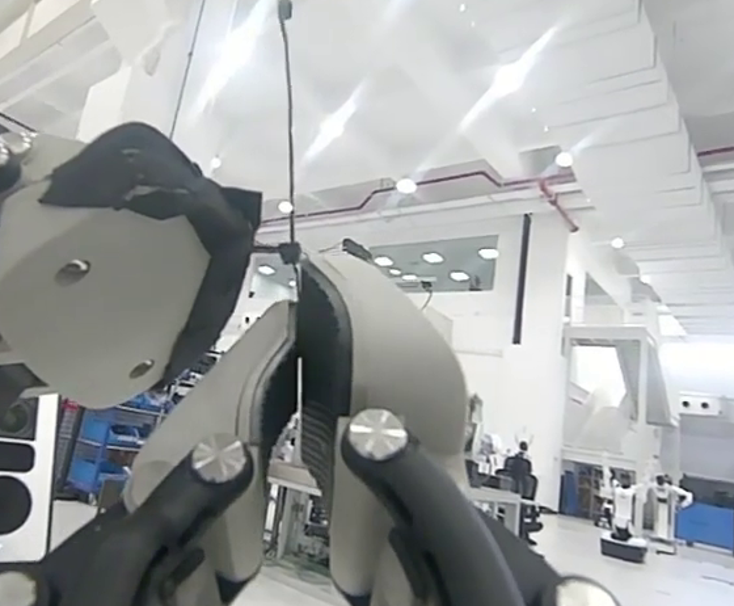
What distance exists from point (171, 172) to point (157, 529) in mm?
57

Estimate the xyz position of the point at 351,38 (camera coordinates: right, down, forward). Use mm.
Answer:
(-147, -1999, 4397)

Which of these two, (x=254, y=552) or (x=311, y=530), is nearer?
(x=254, y=552)

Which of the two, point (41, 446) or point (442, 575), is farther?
point (41, 446)

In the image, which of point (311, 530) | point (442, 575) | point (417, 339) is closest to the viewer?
point (442, 575)

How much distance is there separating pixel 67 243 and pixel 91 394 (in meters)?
0.041

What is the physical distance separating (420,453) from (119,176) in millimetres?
65

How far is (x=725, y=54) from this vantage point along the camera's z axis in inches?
169.89

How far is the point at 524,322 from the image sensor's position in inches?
255.96

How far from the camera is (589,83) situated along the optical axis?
4.093m

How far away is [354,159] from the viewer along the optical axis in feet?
19.481

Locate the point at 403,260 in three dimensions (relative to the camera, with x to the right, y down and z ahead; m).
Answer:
(0.362, -0.512, 7.100)

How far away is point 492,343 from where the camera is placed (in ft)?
21.527

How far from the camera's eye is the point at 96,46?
442.9 cm

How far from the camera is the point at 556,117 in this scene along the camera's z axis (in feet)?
14.646

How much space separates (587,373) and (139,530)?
7075mm

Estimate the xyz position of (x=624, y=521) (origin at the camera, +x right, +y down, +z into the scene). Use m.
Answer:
(2.608, 2.268, 6.488)

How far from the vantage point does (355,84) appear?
490.1cm

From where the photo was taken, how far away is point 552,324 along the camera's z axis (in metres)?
6.418

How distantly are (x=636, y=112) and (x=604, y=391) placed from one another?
334.5 cm

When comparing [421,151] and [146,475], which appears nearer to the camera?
[146,475]

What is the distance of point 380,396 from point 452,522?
1.01 inches

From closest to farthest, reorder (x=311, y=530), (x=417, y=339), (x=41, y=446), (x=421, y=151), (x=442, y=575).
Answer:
(x=442, y=575) < (x=417, y=339) < (x=41, y=446) < (x=311, y=530) < (x=421, y=151)
